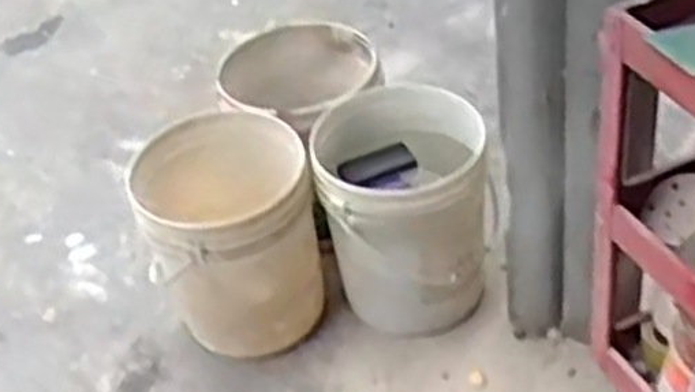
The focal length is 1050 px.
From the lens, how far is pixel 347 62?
198.6 cm

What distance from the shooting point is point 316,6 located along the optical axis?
2582mm

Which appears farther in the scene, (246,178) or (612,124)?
(246,178)

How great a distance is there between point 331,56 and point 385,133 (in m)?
0.25

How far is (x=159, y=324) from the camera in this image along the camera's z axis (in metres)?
1.97

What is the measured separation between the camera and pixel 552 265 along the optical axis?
1.71 m

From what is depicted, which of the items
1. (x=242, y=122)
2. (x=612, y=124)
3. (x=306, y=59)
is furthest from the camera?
(x=306, y=59)

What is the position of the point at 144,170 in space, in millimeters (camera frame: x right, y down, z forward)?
(-323, -41, 1691)

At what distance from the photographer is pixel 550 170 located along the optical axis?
1586 millimetres

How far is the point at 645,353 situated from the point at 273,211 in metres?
0.61

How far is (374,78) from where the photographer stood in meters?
1.86

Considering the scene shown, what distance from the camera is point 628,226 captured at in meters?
1.38

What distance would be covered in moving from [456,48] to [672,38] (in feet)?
4.50

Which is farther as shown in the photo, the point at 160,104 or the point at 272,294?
the point at 160,104

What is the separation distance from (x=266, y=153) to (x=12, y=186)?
0.82 meters

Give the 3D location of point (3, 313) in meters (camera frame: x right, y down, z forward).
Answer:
(-0.644, 0.220, 2.005)

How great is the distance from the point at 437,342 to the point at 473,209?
0.26m

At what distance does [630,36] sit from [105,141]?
4.787 ft

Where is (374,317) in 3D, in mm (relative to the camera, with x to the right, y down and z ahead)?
(49, 215, 1865)

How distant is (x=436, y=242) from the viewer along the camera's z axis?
5.654 ft

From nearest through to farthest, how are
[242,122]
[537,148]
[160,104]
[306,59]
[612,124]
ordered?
[612,124]
[537,148]
[242,122]
[306,59]
[160,104]

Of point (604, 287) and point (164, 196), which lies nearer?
point (604, 287)

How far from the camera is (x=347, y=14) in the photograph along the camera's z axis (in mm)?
2632
